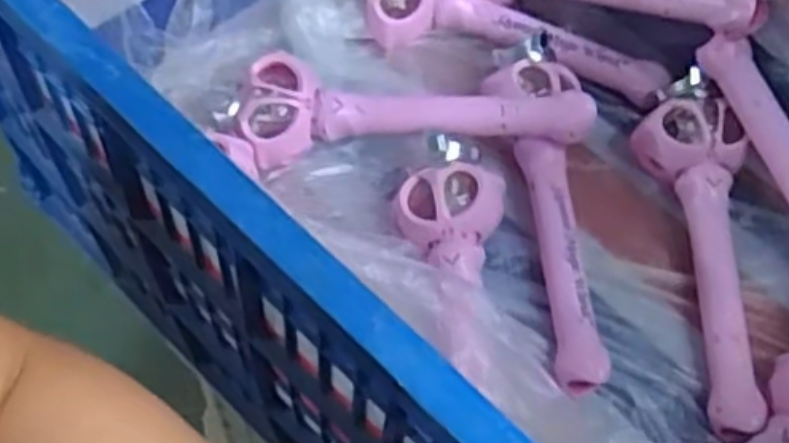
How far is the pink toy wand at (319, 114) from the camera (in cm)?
88.7
